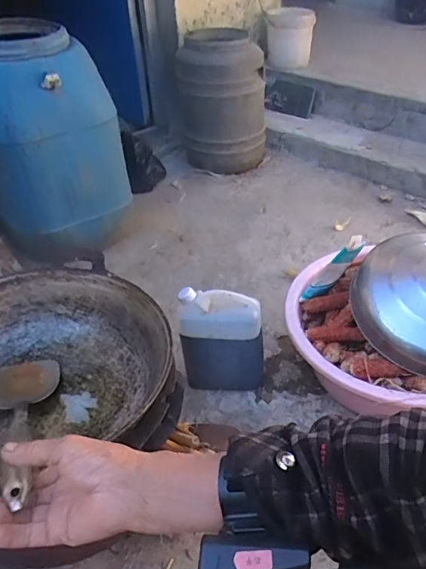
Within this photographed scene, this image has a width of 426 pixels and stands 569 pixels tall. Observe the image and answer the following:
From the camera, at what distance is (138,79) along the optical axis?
186.6 centimetres

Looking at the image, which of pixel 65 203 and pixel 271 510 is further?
pixel 65 203

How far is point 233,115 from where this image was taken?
5.244ft

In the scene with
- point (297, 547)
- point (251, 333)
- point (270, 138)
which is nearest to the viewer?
point (297, 547)

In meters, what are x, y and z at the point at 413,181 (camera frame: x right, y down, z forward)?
(0.688, -0.353, 1.579)

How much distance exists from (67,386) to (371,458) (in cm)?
47.9

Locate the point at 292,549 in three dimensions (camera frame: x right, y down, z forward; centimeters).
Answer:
(4.9, 16.4, 27.8)

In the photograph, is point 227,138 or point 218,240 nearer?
point 218,240

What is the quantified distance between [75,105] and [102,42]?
0.922m

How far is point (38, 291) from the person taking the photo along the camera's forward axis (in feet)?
2.338

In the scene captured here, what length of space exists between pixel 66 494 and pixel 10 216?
3.424ft

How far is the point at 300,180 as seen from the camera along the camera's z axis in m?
1.714

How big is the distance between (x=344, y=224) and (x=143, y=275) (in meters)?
0.634

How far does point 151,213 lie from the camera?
155.4 centimetres

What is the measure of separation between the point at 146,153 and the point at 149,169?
0.056m

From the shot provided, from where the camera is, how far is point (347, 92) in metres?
1.859

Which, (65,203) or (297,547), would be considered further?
(65,203)

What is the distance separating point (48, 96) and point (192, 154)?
776 mm

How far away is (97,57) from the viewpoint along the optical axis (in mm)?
1963

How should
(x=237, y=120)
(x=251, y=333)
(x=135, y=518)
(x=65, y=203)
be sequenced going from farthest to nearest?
(x=237, y=120)
(x=65, y=203)
(x=251, y=333)
(x=135, y=518)

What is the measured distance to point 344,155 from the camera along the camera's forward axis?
1.758m

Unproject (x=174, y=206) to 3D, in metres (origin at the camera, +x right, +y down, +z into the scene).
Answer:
(-0.122, -0.255, 1.596)

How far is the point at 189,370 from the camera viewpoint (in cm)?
97.0
